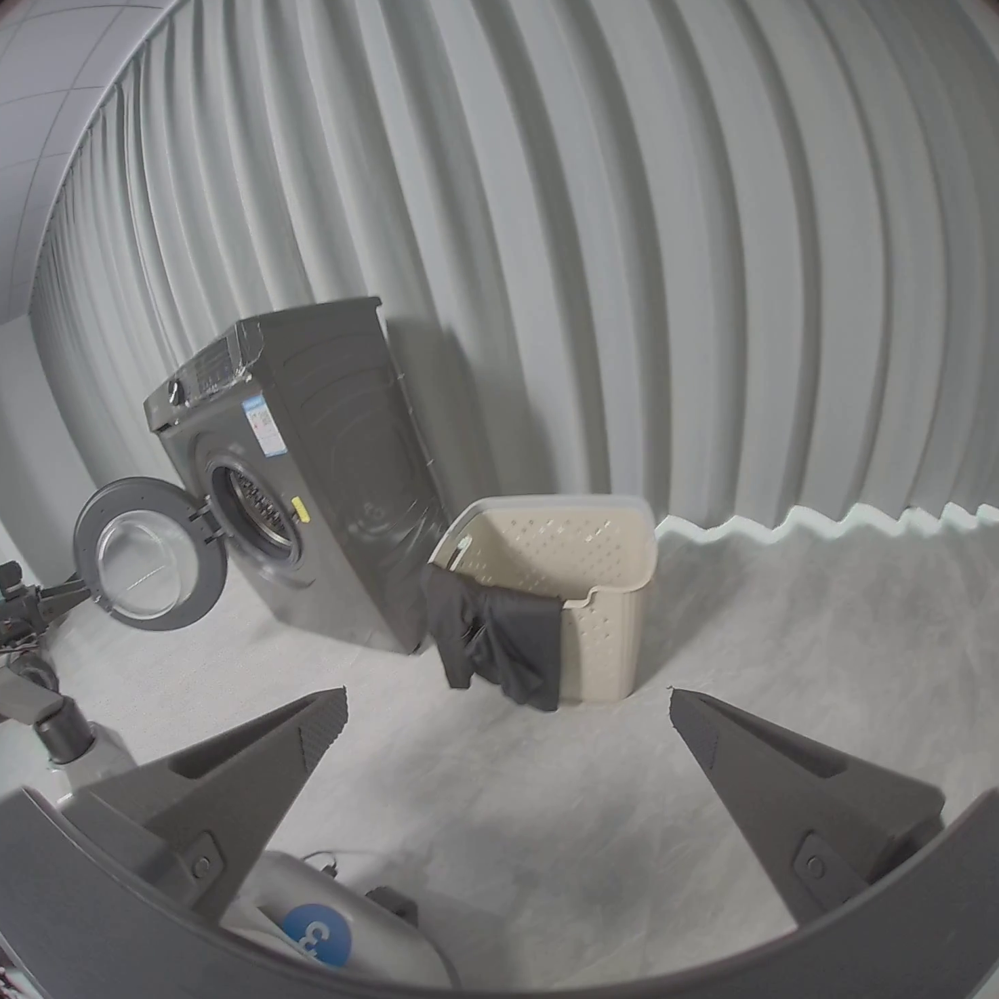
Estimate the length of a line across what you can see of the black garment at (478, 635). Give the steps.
Real size ≈ 22.8 cm
Endpoints: (428, 622), (561, 656)
Size in the image = √((561 - 428)² + (656 - 622)²) = 137 px
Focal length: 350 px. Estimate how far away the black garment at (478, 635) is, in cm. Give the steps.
Depth = focal length × real size / size in the image = 350 × 22.8 / 137 = 58.2 cm
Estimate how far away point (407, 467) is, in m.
0.884
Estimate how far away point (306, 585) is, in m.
0.824
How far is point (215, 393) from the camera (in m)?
0.526
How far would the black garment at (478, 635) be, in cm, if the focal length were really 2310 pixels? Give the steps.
Depth = focal length × real size / size in the image = 2310 × 22.8 / 137 = 384.4 cm
